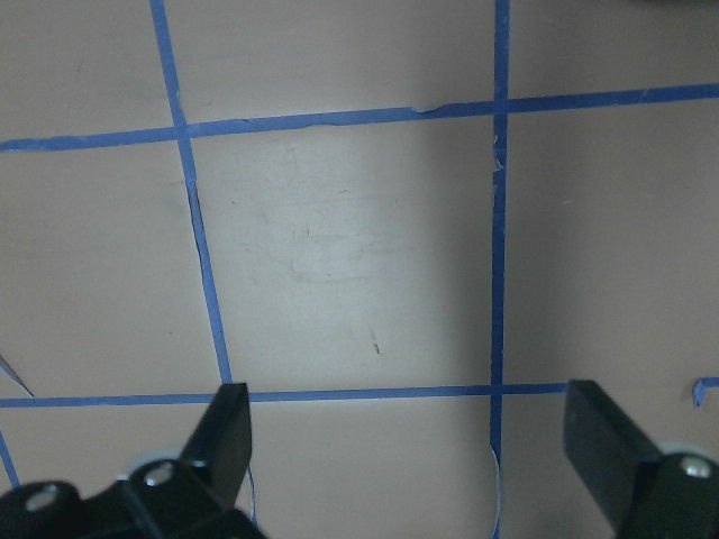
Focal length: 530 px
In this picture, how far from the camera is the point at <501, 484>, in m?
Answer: approx. 0.49 m
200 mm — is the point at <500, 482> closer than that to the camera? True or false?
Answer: false
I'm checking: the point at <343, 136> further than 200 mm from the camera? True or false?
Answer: true
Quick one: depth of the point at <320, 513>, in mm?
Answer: approx. 518 mm
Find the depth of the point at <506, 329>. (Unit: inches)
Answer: approx. 17 in
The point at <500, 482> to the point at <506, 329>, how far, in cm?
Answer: approx. 16 cm
